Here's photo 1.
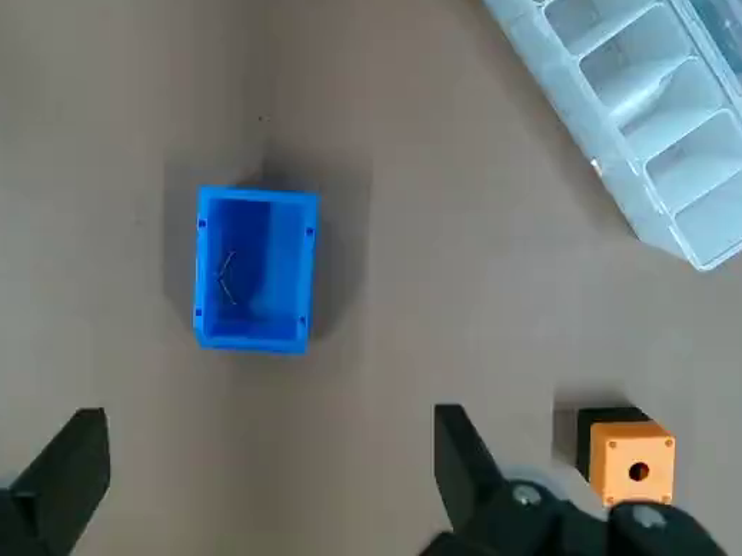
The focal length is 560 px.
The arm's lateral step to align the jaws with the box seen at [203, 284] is 3.6 inches to the left.
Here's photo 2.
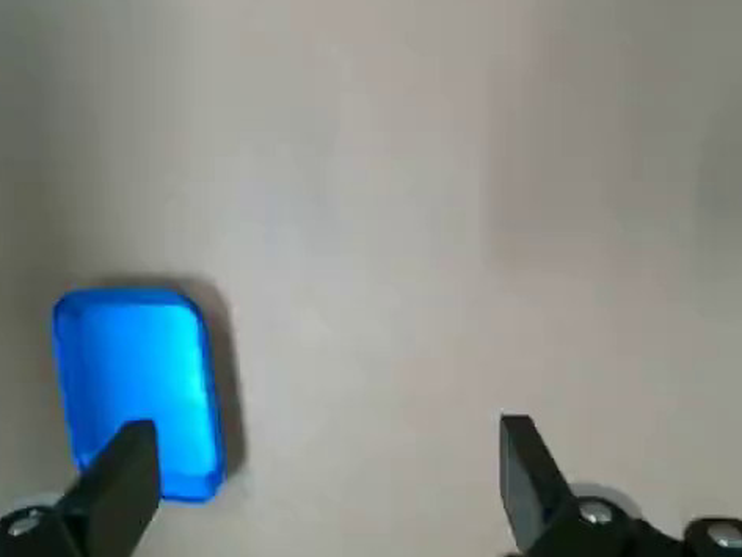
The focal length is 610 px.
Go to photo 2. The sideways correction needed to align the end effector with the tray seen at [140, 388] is 4.2 inches to the left.
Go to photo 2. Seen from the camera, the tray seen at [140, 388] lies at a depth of 12.0 inches.
